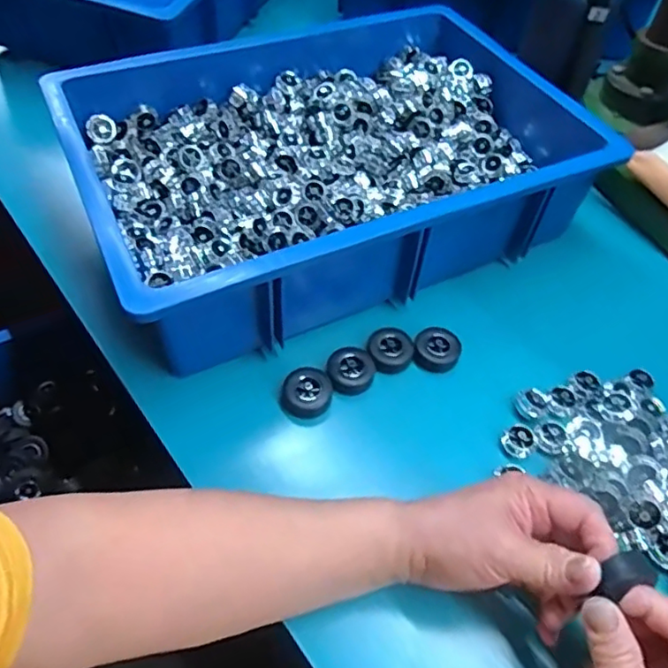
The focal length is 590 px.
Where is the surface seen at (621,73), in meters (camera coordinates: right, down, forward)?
(0.348, -0.315, 0.685)

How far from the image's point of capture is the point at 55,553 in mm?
319

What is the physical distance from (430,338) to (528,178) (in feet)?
0.51

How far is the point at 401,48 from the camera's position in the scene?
2.263 feet

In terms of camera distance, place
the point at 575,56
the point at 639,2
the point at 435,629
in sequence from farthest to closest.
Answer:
the point at 639,2
the point at 575,56
the point at 435,629

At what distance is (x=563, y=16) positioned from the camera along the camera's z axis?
0.57 meters

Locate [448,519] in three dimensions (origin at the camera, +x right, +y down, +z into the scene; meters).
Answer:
(0.066, 0.106, 0.344)

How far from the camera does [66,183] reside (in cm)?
73.1

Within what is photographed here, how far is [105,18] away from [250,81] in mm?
218

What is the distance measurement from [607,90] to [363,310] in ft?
1.51

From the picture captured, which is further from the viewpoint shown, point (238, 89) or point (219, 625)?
point (238, 89)

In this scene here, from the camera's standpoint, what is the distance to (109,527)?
0.33m

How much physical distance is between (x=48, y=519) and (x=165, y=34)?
67.1 cm

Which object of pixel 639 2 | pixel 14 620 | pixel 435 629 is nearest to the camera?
pixel 14 620

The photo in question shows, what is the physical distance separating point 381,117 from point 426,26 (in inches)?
6.40

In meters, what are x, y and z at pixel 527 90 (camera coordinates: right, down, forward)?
(0.212, -0.267, 0.624)

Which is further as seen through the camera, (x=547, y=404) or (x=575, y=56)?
(x=575, y=56)

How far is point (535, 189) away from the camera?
480 mm

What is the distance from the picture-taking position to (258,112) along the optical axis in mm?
626

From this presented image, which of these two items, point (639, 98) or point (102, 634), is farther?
point (639, 98)

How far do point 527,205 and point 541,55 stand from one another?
20.9 centimetres

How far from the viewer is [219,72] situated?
618mm

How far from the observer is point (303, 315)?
1.641 feet
